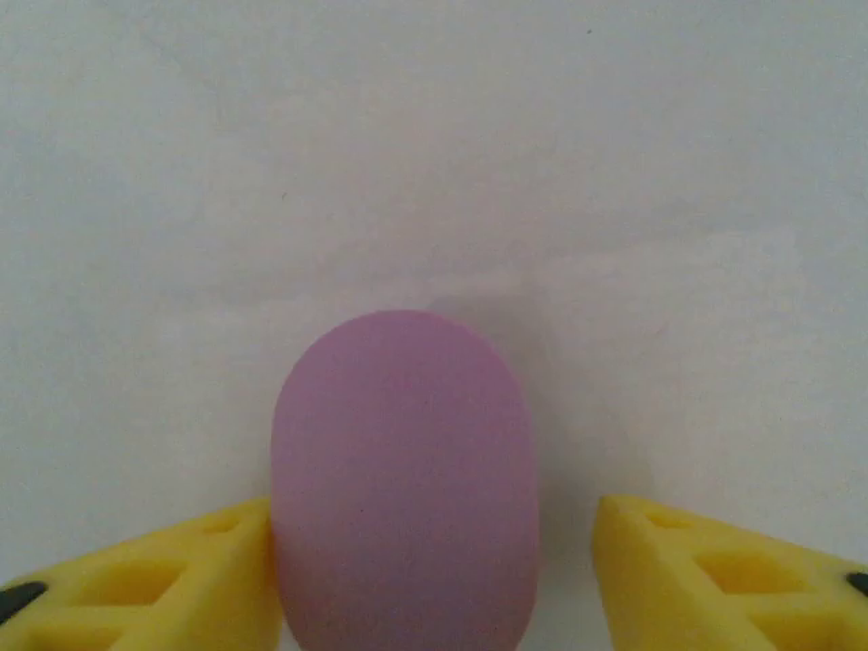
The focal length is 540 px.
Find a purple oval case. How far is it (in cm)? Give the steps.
Pixel: (404, 518)
Edges: (273, 480), (536, 480)
Apparent size = 536 - 273 = 263 px
True size ≈ 3.6 cm
Depth = focal length * true size / apparent size = 540 * 3.6 / 263 = 7.4 cm
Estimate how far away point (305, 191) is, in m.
0.104
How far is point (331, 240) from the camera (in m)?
0.104
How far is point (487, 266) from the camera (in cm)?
10.2
